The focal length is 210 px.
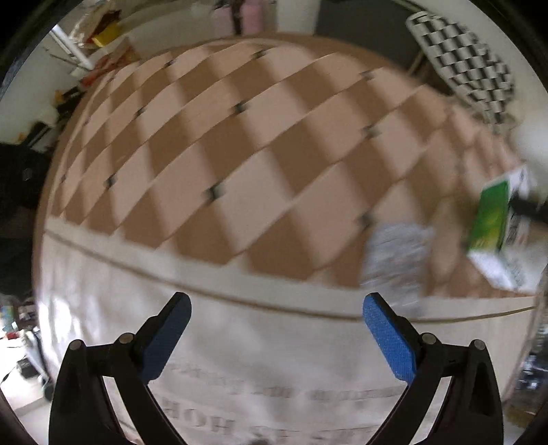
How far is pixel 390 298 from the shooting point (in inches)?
5.26

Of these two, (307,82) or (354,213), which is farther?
(307,82)

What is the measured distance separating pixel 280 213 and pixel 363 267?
0.234 feet

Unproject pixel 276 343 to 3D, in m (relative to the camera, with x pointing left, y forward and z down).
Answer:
(-0.002, 0.128, 0.083)

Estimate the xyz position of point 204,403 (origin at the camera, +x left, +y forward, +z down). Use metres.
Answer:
(0.058, 0.117, 0.149)

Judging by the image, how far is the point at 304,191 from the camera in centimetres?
14.7

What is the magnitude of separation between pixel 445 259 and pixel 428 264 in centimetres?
2.2

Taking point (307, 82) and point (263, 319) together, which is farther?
point (307, 82)

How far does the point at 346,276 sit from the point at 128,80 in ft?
1.093

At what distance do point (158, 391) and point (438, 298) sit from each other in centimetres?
25.7

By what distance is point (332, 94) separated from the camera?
0.535 ft

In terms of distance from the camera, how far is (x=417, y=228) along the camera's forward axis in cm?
14.1

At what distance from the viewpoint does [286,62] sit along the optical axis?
0.174 meters

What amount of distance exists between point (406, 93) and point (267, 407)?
330 mm

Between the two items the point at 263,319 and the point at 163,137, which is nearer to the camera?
the point at 263,319

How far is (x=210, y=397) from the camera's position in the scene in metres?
0.119

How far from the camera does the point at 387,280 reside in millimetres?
137

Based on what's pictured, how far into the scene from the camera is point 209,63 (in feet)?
0.583

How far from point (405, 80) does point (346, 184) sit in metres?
0.179

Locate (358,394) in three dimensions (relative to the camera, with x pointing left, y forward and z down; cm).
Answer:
(-6.9, 11.7, 13.9)

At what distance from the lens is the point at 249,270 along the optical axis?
0.449 ft
